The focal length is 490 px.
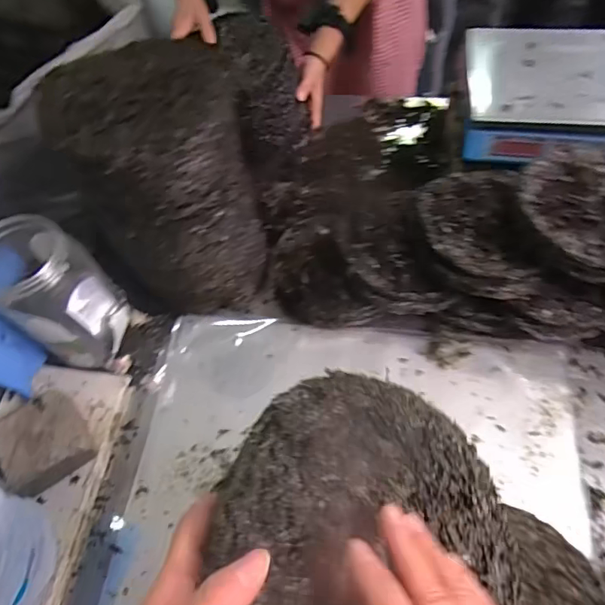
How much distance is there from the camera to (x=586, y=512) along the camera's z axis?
58.5 cm

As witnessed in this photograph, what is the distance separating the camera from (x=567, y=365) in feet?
2.301

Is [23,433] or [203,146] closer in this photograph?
[203,146]

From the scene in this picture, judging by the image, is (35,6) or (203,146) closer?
(203,146)

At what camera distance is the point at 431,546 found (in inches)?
10.50

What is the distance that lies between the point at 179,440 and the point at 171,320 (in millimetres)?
182

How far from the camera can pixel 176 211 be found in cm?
54.7

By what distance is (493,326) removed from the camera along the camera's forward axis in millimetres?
705

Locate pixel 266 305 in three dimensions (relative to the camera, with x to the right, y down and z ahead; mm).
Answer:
(-59, 5, 780)

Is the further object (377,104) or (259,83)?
(377,104)

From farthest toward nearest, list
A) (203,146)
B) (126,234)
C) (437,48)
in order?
(437,48), (126,234), (203,146)

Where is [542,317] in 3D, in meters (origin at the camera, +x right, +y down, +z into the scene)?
(0.322, 0.021, 0.652)

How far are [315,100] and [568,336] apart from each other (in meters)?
0.571

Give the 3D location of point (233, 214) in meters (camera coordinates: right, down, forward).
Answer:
(-0.088, -0.113, 0.620)

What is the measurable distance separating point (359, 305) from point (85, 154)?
394 mm

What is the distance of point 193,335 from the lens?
28.99 inches

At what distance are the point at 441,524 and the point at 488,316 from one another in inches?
17.84

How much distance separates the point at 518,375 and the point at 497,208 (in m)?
0.234

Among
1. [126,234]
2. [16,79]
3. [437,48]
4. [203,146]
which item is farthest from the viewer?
[437,48]

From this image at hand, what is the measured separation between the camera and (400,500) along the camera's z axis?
299mm

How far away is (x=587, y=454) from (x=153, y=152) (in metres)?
0.645

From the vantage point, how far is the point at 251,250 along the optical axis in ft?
2.387

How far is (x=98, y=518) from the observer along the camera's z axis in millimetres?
636
